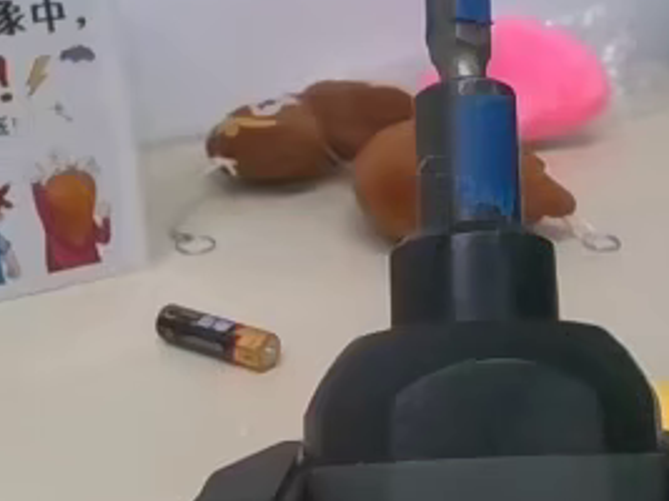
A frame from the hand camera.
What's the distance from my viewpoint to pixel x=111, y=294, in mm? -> 420 mm.
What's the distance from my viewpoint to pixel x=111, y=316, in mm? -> 400 mm.
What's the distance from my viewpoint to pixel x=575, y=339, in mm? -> 87 mm.
